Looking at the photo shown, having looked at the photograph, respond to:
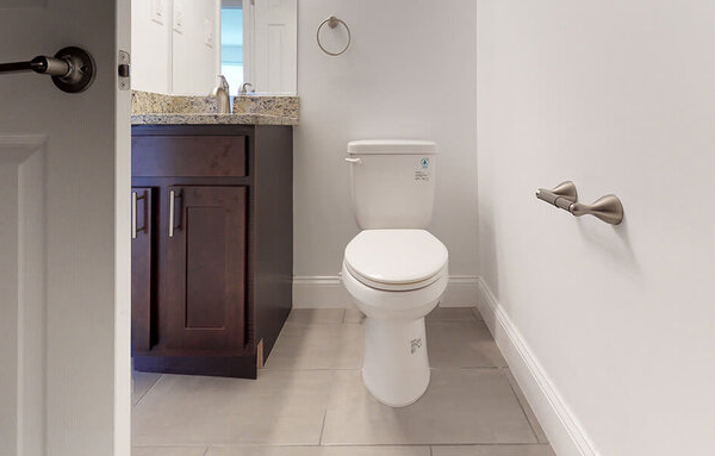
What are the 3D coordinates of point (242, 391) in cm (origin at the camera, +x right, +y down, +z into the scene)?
(-38, 54, 163)

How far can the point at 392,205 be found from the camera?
80.3 inches

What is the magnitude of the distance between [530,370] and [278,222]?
1.14 meters

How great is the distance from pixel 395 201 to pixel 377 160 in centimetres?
19

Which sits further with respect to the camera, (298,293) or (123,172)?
(298,293)

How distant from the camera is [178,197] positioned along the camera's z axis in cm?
162

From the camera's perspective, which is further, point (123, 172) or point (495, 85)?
point (495, 85)

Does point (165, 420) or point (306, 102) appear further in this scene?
point (306, 102)

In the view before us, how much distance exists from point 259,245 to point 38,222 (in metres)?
1.11

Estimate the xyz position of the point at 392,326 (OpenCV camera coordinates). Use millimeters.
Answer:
(110, 310, 1533)

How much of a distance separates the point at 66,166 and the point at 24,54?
5.7 inches

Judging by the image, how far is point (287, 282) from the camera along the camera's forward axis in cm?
231

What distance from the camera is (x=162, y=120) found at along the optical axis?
1587 millimetres

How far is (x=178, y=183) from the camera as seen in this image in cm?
162

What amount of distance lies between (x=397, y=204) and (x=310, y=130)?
0.65m

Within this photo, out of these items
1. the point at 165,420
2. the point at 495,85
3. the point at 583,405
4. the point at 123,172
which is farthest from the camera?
the point at 495,85

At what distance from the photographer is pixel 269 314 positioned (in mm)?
1910

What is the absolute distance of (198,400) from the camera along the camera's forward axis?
1.57 meters

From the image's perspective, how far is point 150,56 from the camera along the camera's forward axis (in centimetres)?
197

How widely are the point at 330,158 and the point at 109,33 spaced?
181 centimetres

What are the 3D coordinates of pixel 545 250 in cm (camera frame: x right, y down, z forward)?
(54, 6, 139)

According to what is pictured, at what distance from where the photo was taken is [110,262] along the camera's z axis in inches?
24.2

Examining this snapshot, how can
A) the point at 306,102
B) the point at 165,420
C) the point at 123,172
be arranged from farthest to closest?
the point at 306,102 > the point at 165,420 > the point at 123,172
